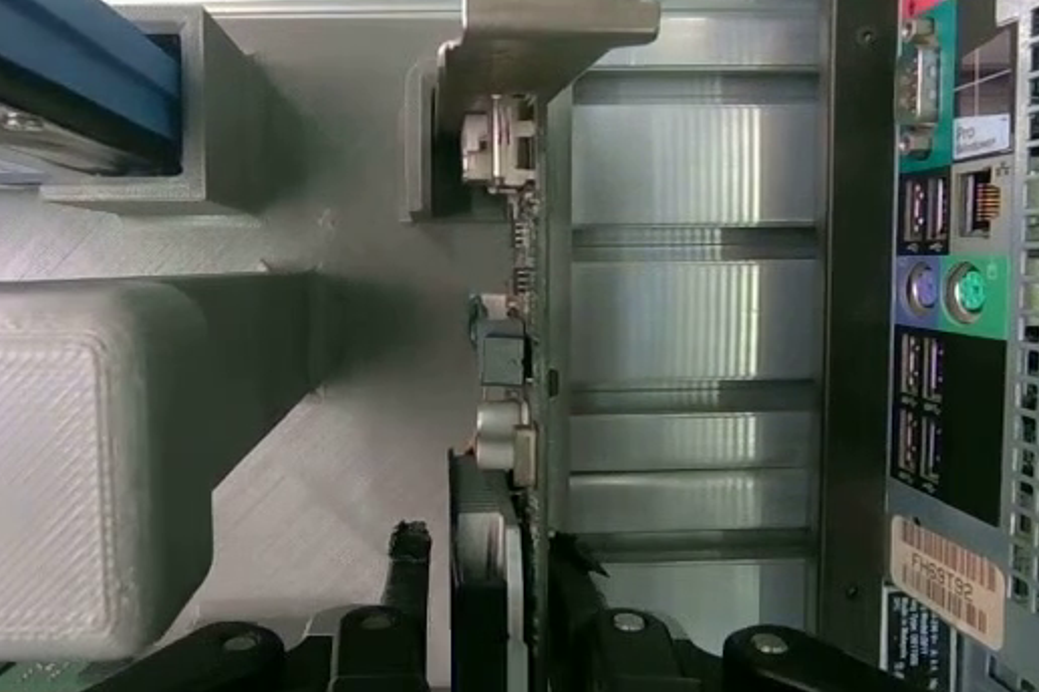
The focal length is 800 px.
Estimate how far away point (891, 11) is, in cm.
18.2
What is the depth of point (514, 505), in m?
0.134
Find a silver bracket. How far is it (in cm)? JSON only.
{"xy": [542, 15], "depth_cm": 7.5}
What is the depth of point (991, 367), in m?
0.154
